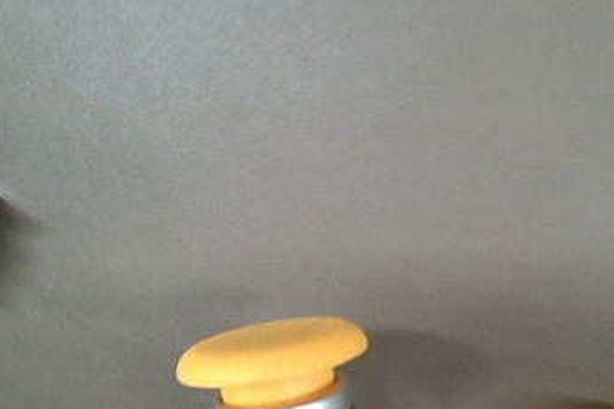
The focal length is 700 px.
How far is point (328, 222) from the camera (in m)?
0.188
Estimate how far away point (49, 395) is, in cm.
20.0
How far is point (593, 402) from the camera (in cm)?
18.7
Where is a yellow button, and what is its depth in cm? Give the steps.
Pixel: (265, 366)
Endpoints: (179, 381), (364, 350)
Span in the image = √((364 − 179)² + (381 − 350)²) = 188 px
Physical span ≈ 4.0 cm
Distance = focal length × physical span / span in the image = 700 × 4.0 / 188 = 14.9 cm
